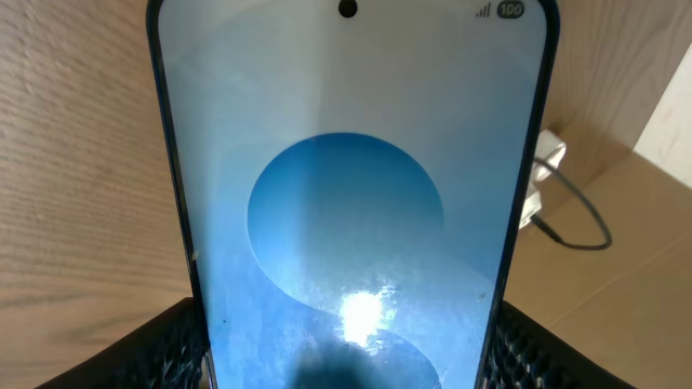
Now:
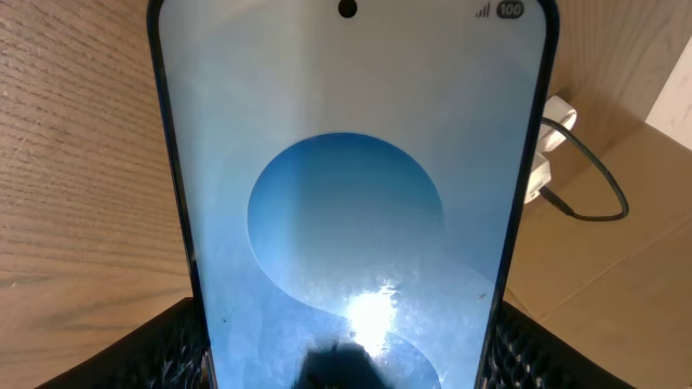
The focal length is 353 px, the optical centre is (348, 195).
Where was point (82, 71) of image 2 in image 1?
[129, 122]
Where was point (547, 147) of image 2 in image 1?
[538, 177]
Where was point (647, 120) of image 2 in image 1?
[635, 148]
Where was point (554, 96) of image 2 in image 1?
[545, 130]
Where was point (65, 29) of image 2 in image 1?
[120, 90]
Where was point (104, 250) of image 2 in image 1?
[126, 271]
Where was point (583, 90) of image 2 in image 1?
[572, 124]
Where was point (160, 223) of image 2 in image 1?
[178, 246]
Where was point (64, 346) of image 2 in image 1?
[78, 358]
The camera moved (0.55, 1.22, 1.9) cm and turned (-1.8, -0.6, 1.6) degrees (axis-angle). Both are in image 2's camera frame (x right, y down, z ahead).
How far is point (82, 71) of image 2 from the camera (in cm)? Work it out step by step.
Same point in image 1: (129, 122)
Lens distortion: small
Without the rotation = (129, 122) rotated by (1.8, 0.6, -1.6) degrees = (131, 117)
Shift in x = 131 − 82 = 49 px
Pixels from centre = 131 − 348 = -217 px
Depth = (focal length × move right − pixels from centre × move ahead) ÷ shift = (353 × 0.55 − (-217) × 1.9) ÷ 49 = (194.15 − (-412.3)) ÷ 49 = 606.45 ÷ 49 = 12.4 cm
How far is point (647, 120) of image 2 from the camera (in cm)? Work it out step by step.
Same point in image 1: (635, 148)
Lens distortion: small
Without the rotation = (635, 148) rotated by (1.8, 0.6, -1.6) degrees = (641, 128)
Shift in y = 128 − 120 = 8 px, too small to triangulate
Depth by eye ≈ 67.3 cm
